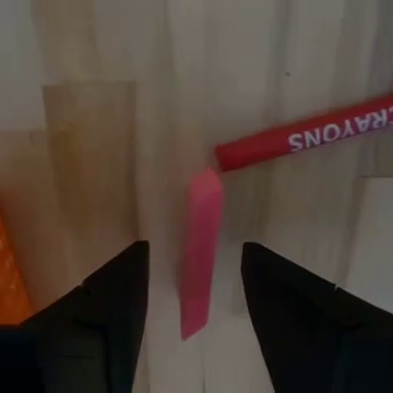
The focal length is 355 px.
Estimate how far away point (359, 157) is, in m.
0.107
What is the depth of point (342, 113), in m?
0.100
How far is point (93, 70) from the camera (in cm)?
9.8
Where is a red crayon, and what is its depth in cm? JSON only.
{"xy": [365, 116], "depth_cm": 9.9}
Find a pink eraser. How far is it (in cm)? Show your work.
Pixel: (200, 251)
Opposite edges: (182, 252), (214, 256)
Size in the image = sqrt((214 - 182)^2 + (256 - 252)^2) = 32 px
Physical size ≈ 1.0 cm
Depth = focal length * physical size / size in the image = 355 * 1.0 / 32 = 11.1 cm
